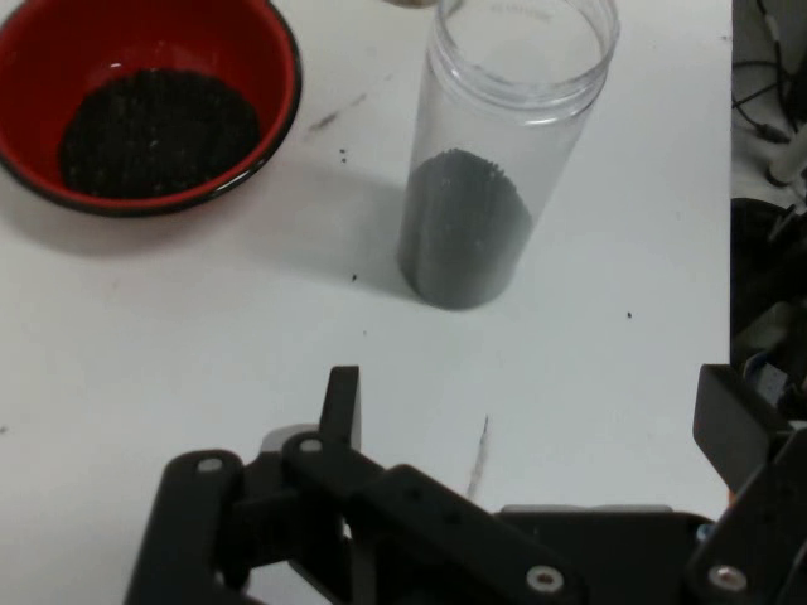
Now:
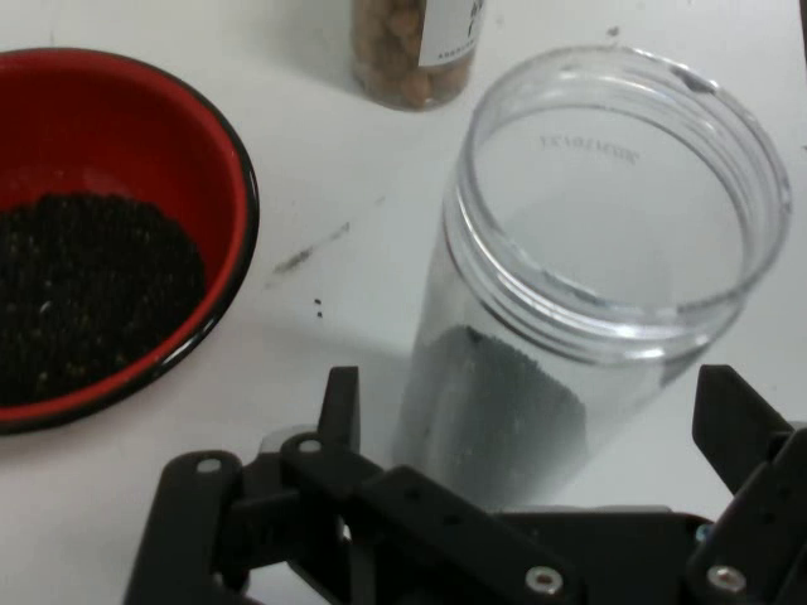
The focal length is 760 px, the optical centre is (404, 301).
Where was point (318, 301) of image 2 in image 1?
[342, 151]
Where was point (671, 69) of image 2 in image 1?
out of view
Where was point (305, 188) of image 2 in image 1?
[332, 67]
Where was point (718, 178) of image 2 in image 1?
[583, 21]
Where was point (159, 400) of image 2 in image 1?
[232, 216]
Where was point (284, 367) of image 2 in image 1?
[319, 196]
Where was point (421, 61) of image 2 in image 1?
out of view
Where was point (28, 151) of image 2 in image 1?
[128, 35]
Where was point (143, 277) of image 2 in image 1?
[218, 127]
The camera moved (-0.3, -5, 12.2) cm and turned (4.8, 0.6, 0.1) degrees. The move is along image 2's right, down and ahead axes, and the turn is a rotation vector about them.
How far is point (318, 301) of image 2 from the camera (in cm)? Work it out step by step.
Same point in image 1: (342, 151)
Lens distortion: small
With the camera's turn undone = (342, 151) rotated by (-4.8, -0.6, -0.1) degrees = (335, 216)
Shift in y = 216 - 301 = -85 px
Pixels from centre = 216 - 301 = -85 px
Depth = (focal length × move down - pixels from centre × move ahead) / shift = (760 × (-5) - (-85) × 12.2) / (-85) = (-3800 - (-1037)) / (-85) = -2763 / (-85) = 32.5 cm
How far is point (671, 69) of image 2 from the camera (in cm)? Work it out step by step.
Same point in image 1: out of view, so can't triangulate
Depth ≈ 15.7 cm
